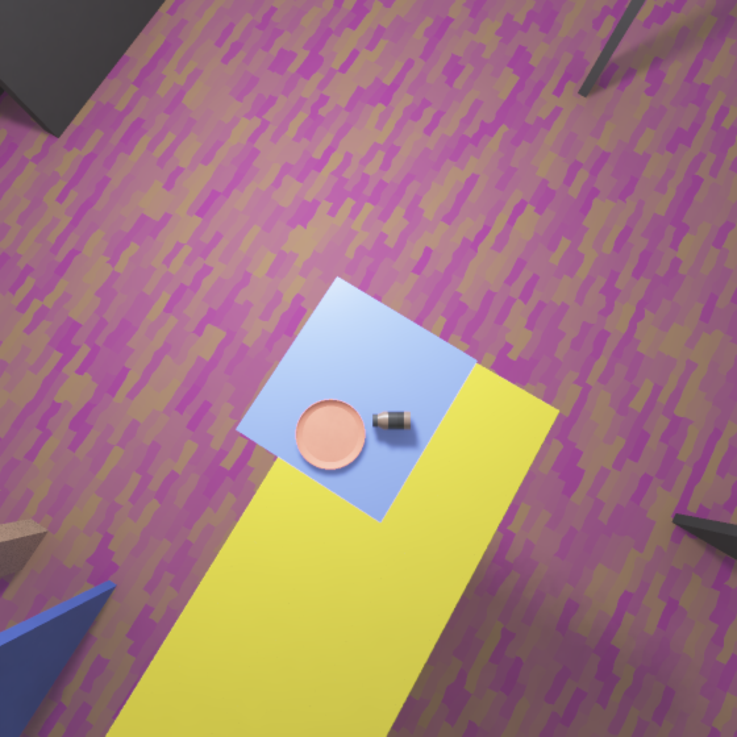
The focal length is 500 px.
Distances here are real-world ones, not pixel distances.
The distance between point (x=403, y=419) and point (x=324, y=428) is 19 centimetres.
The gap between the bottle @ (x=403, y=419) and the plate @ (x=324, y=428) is 2 centimetres.
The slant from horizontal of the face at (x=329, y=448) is 0 deg.
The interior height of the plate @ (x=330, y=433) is 1 centimetre.
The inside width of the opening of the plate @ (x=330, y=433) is 16 centimetres.
